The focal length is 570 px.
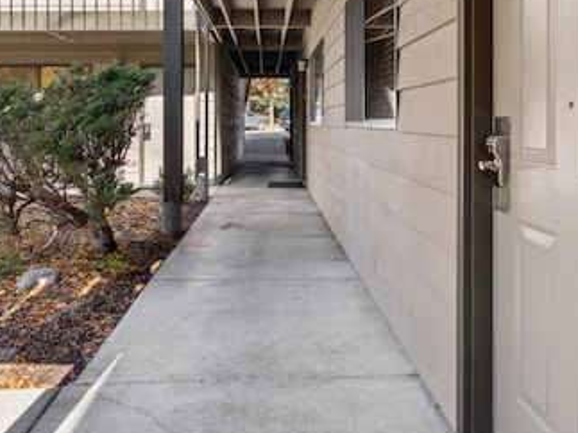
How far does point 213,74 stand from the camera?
10429 millimetres

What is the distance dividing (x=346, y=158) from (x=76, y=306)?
2536mm

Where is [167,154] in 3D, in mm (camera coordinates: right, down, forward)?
(-1337, -691, 6201)

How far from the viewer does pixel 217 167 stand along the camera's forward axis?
1076 centimetres

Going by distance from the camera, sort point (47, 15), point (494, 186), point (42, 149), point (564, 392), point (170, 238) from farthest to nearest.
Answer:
point (47, 15) → point (170, 238) → point (42, 149) → point (494, 186) → point (564, 392)

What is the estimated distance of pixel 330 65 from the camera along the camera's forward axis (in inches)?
238

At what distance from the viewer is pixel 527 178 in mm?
1810

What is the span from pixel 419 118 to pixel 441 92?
1.12 feet

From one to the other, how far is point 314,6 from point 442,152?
18.7ft

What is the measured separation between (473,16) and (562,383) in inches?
47.5

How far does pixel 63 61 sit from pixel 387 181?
26.7 ft

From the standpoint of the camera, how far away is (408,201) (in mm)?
2910

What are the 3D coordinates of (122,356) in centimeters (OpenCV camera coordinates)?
(-84, 70, 296)

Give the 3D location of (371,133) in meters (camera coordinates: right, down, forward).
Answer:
(0.56, -0.58, 3.88)

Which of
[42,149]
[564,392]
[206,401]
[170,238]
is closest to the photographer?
[564,392]

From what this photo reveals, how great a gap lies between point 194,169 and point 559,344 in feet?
27.7

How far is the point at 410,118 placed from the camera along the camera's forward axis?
2.80 metres

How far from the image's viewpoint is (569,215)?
5.14 ft

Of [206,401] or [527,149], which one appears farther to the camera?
[206,401]

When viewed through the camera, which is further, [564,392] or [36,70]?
[36,70]

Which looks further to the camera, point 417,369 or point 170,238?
point 170,238

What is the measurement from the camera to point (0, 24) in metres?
8.27

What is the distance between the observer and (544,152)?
1.68 metres
